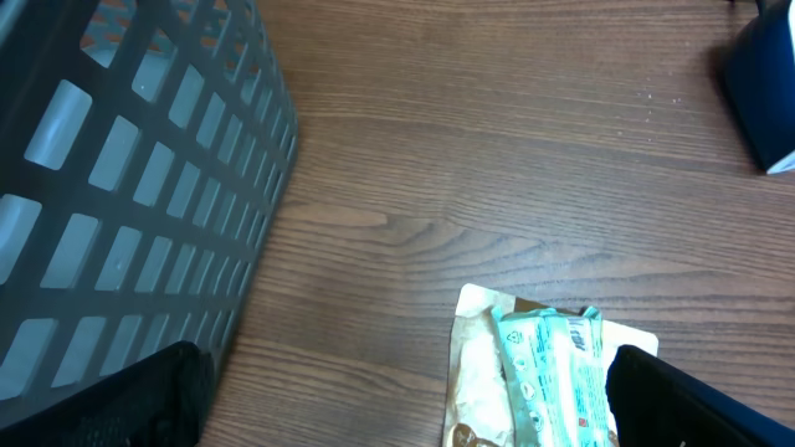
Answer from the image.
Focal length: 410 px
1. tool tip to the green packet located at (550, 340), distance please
Approx. 22.4 centimetres.
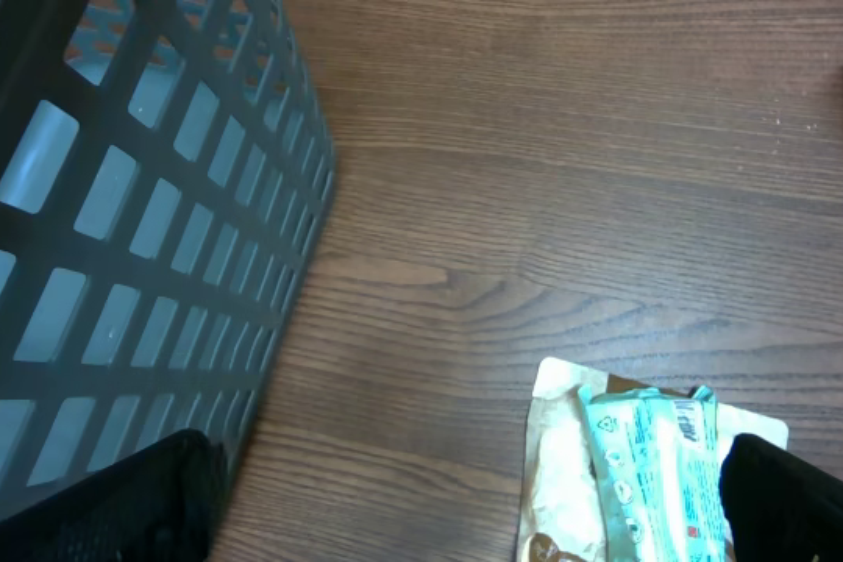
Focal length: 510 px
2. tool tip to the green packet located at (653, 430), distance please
Approx. 22.4 centimetres.
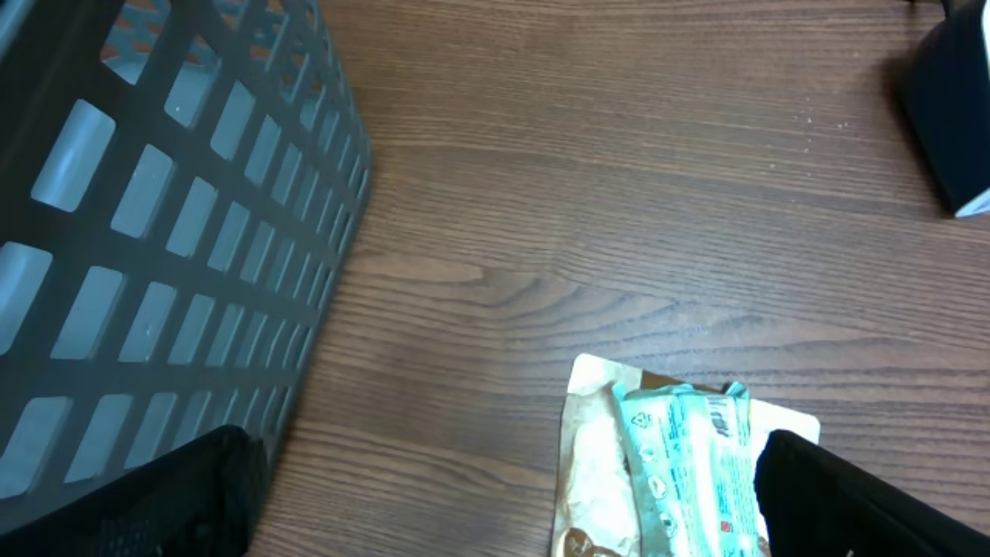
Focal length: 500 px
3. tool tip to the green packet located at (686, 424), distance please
Approx. 22.4 centimetres.
